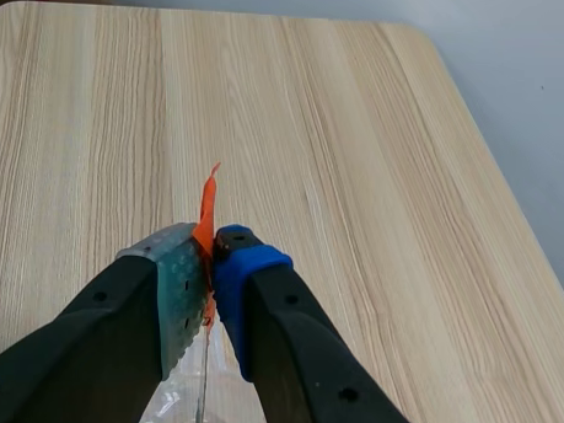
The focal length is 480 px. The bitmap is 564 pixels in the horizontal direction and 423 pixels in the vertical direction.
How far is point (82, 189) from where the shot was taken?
45.8 centimetres

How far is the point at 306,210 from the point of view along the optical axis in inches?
19.70

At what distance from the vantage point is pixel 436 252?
1.659 feet

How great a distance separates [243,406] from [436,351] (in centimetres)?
18.6

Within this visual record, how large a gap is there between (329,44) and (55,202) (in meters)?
0.42

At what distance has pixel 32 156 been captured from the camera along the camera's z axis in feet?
1.53

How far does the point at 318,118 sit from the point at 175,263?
1.616 feet

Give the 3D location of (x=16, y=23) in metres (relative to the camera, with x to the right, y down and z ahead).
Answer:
(-0.318, -0.225, 0.565)

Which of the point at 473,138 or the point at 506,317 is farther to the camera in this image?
the point at 473,138

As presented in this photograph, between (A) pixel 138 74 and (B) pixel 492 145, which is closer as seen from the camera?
(A) pixel 138 74

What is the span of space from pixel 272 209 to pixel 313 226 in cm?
4.6

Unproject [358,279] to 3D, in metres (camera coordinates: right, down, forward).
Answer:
(0.073, 0.066, 0.467)

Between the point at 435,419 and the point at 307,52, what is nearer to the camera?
the point at 435,419

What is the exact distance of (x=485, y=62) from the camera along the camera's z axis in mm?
722

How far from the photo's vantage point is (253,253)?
0.11 metres

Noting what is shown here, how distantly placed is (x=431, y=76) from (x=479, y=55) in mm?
104

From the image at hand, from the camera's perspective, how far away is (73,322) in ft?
0.25

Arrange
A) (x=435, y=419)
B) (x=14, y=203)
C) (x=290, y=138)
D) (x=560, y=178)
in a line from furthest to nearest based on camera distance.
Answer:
1. (x=560, y=178)
2. (x=290, y=138)
3. (x=14, y=203)
4. (x=435, y=419)

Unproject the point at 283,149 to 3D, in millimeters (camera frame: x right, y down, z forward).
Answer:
(1, -69, 543)

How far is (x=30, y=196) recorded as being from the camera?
442 millimetres

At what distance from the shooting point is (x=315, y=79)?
62.1cm

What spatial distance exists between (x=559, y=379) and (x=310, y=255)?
259 millimetres

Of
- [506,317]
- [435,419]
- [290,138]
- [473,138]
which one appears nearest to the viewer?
[435,419]
